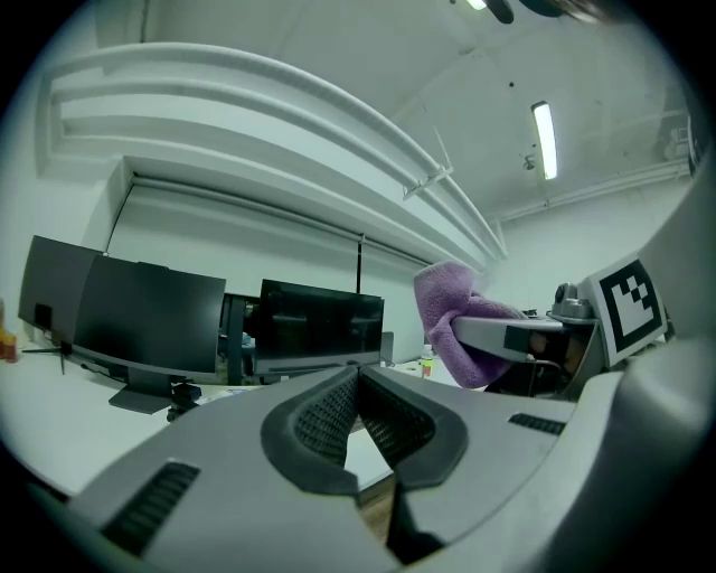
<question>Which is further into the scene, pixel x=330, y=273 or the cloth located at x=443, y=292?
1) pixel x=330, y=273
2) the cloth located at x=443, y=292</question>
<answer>1)</answer>
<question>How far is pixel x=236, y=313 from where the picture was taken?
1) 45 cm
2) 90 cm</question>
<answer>2)</answer>
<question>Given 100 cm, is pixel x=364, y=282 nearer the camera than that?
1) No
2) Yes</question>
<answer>1)</answer>
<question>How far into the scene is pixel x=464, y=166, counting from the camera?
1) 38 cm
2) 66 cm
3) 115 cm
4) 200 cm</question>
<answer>4)</answer>
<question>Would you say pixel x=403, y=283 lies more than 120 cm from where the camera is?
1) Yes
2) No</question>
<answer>1)</answer>
